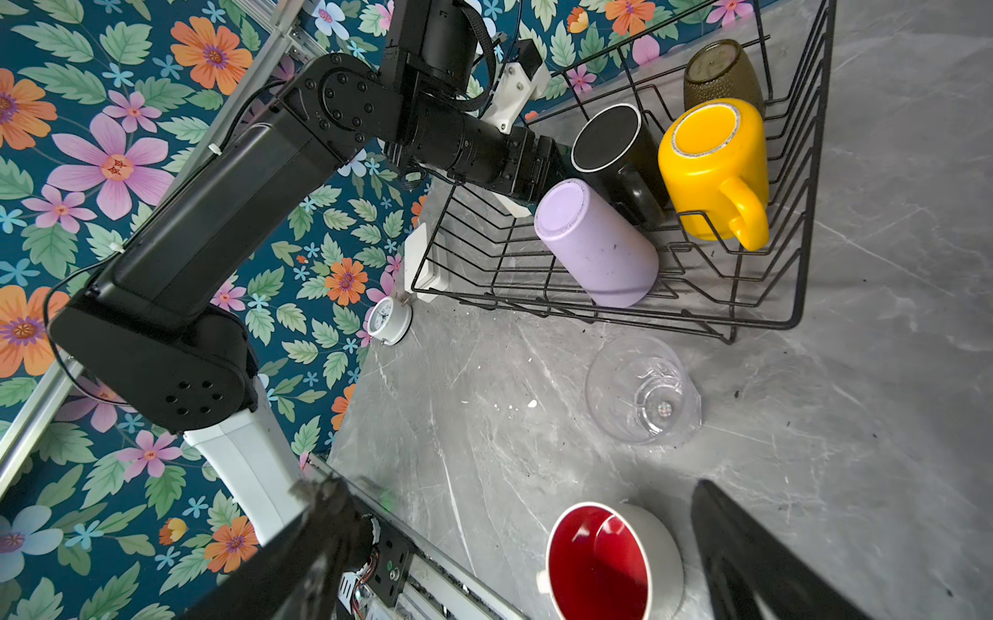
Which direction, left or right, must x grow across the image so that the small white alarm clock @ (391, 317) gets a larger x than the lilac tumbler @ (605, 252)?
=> left
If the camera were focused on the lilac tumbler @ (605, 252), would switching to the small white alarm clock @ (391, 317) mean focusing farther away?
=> yes
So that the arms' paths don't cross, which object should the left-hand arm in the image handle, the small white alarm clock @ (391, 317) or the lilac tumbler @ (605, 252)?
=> the small white alarm clock
